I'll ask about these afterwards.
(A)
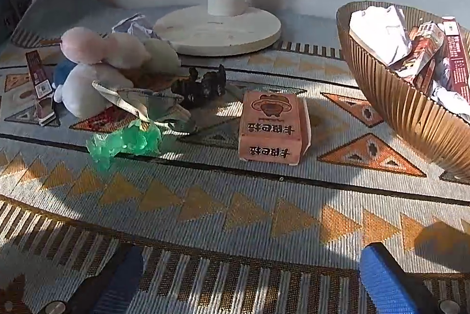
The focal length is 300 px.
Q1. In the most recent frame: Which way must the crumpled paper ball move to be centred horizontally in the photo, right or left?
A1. Right

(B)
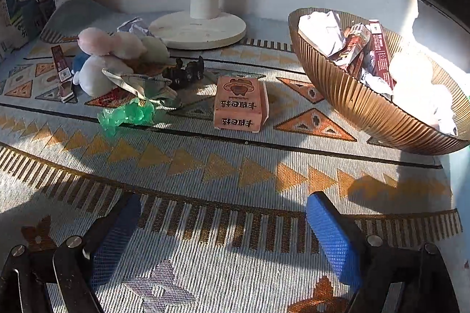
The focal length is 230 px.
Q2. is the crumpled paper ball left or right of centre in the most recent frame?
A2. Left

